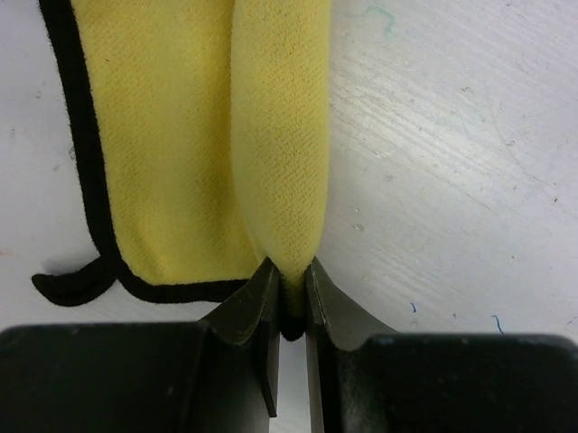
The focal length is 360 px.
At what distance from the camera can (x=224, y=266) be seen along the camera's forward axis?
0.150 meters

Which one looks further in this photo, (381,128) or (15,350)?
(381,128)

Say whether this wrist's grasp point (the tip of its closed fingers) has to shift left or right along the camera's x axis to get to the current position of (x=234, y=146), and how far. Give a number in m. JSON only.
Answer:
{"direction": "left", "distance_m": 0.021}

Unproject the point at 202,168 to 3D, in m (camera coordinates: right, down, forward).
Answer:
(-0.037, -0.021, 0.141)

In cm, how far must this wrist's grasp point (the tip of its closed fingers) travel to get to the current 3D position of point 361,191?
4.3

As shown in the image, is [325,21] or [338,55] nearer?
[325,21]

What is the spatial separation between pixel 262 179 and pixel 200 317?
3.21 inches

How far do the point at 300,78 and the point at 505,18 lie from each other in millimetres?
89

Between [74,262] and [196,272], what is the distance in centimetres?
6.6

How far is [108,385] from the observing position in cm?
3.0

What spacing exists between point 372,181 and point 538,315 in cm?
10.0

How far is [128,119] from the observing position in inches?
5.27

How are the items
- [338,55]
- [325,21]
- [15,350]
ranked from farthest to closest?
[338,55]
[325,21]
[15,350]

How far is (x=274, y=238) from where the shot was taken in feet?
0.413

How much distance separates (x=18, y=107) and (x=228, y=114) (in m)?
0.098

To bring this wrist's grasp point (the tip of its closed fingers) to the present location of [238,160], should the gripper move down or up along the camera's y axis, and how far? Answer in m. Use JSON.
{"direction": "up", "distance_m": 0.040}

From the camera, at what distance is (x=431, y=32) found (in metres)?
0.140

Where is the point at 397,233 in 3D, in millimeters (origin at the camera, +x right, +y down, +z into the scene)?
(45, 5, 157)

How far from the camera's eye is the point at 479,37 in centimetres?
14.0

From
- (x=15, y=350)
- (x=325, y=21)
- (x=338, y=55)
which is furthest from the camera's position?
(x=338, y=55)

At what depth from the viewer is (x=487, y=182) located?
0.151 metres

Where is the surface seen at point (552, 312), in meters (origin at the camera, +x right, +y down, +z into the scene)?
(0.118, 0.042, 0.161)

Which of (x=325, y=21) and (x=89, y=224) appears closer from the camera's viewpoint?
(x=325, y=21)

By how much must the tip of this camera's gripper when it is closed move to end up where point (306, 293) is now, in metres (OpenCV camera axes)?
(0.005, 0.007, -0.024)

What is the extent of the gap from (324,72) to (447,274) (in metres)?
0.103

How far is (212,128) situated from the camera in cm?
13.8

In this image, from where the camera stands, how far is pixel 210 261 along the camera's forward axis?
14.9 centimetres
